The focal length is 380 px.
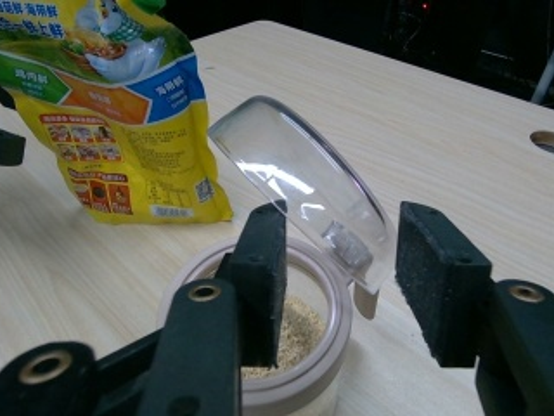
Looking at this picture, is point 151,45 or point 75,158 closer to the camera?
point 151,45

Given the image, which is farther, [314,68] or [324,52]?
[324,52]

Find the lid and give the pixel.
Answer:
(300, 177)

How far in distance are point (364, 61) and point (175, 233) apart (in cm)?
41.2

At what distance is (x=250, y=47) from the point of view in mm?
611

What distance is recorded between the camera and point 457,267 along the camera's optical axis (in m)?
0.07

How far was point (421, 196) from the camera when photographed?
13.40 inches

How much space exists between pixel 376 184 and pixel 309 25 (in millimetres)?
1590

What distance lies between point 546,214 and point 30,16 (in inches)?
16.02

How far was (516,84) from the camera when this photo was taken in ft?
5.75

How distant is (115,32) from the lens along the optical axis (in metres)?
0.21

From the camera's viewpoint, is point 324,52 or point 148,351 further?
point 324,52

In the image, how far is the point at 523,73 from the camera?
5.526 feet

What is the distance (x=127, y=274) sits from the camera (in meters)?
0.29

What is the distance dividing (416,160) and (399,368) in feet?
0.74

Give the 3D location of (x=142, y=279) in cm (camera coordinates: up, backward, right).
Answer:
(-5.3, -28.5, -9.8)

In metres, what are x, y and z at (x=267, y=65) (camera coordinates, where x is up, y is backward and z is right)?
(0.212, -0.562, -0.013)

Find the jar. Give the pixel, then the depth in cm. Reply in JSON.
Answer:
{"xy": [295, 342], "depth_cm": 18.0}

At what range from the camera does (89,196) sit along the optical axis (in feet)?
1.04
